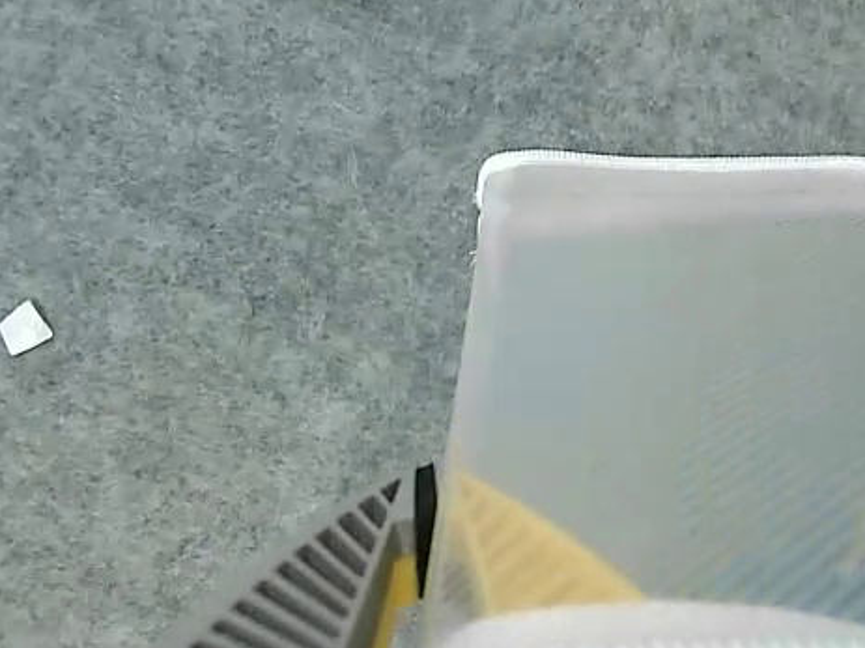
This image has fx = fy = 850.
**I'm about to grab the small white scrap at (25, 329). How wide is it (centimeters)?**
1.4 centimeters.

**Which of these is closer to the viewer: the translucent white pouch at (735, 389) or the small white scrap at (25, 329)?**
The translucent white pouch.

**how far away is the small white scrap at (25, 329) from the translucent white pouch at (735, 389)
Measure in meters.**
0.203 meters.

